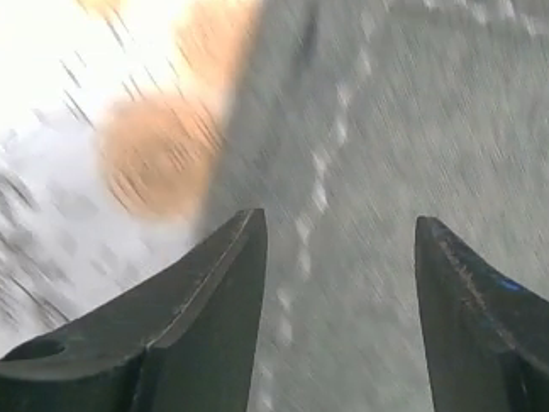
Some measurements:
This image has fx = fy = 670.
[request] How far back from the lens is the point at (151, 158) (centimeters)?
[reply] 20.8 centimeters
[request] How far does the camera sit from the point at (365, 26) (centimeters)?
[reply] 20.7 centimeters
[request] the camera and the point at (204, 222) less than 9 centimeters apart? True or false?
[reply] false
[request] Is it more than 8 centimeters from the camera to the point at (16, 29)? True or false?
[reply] true
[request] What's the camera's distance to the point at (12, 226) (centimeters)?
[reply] 20.7 centimeters
